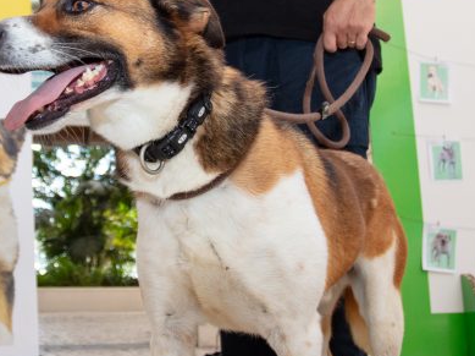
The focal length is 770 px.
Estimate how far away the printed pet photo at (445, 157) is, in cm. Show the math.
Edges: (443, 139), (443, 180)
True span ≈ 24.7 cm
Span in the image = 180 - 139 = 41 px
Distance = focal length * true span / span in the image = 770 * 24.7 / 41 = 463.9 cm
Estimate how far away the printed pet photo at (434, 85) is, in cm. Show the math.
Edges: (433, 62), (433, 102)
True span ≈ 25.0 cm
Span in the image = 102 - 62 = 40 px
Distance = focal length * true span / span in the image = 770 * 25.0 / 40 = 481.2 cm
